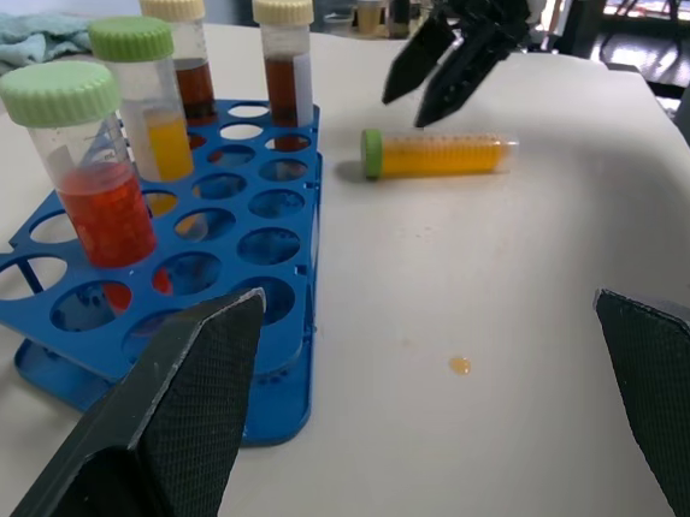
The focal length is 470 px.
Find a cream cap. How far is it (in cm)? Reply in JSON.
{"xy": [277, 9], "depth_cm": 26.4}
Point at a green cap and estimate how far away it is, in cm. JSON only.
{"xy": [122, 39], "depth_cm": 19.9}
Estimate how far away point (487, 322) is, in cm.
23.9
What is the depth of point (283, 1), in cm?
26.4
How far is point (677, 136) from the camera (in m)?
0.445
